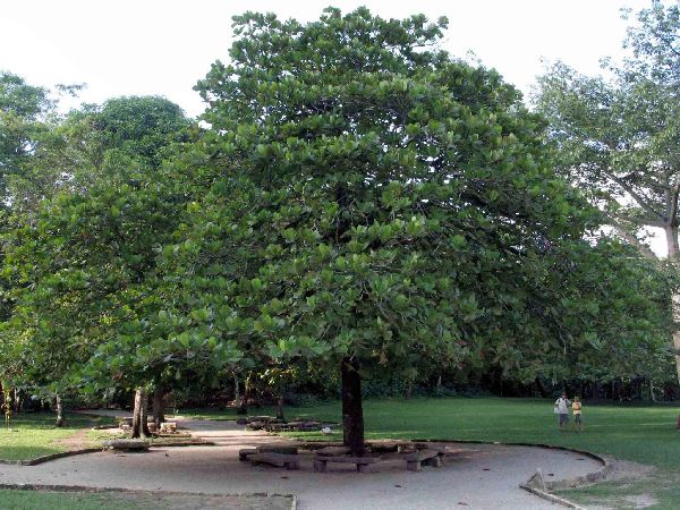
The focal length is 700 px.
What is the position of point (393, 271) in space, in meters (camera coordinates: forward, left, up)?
(9.70, -0.75, -0.23)

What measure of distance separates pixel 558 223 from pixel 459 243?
71.9 inches

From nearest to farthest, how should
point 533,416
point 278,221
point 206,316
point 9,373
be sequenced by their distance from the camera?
point 206,316, point 278,221, point 9,373, point 533,416

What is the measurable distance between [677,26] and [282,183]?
12446 mm

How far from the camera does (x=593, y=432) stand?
21.5 metres

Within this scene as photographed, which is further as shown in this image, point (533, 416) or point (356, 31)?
point (533, 416)

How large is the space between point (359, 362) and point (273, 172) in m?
3.33

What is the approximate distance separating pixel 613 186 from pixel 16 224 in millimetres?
17259

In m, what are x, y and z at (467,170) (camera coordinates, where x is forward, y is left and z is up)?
(10.67, -1.94, 1.29)

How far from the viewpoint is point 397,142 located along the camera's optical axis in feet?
38.3

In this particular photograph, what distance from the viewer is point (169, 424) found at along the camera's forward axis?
21.9 m

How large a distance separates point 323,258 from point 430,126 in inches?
106

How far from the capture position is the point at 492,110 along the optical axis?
13.1 m

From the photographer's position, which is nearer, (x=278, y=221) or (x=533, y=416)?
(x=278, y=221)

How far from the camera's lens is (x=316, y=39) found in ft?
43.4

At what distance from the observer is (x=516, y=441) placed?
18.4 meters

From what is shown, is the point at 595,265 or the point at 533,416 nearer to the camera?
the point at 595,265

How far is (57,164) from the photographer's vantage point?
23.6 m

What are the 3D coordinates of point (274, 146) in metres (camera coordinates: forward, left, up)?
(10.59, 0.99, 1.64)

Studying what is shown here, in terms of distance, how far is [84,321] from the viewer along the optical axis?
11.8 metres

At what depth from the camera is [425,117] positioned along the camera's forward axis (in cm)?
1062

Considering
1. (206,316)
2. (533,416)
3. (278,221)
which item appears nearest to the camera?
(206,316)

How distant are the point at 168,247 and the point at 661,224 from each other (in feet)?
50.3
